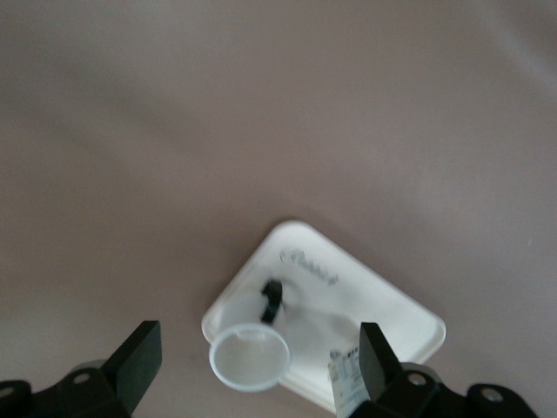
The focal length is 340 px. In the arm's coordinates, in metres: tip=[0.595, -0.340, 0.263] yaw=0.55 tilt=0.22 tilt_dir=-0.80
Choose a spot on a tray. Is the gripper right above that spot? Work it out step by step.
Tray: pixel (384, 306)
Going straight down, the gripper lands at: (261, 198)
Offset right in the picture ≈ 0.165 m
Offset up in the picture ≈ -0.162 m
Picture right, in the arm's axes = (cos(yaw), sin(yaw)) = (cos(0.55), sin(0.55)) = (0.853, 0.523)
Picture up, in the arm's axes = (-sin(yaw), cos(yaw)) = (-0.523, 0.853)
Move = offset right * picture right + offset up * picture up = 0.165 * (0.853, 0.523) + (-0.162) * (-0.523, 0.853) = (0.225, -0.052) m
New position = tip + move = (0.595, -0.340) + (0.225, -0.052) = (0.820, -0.392) m
Length of the move = sqrt(0.225^2 + (-0.052)^2) = 0.231 m
Lined up (within 0.02 m)? 0.231 >= 0.02, so no
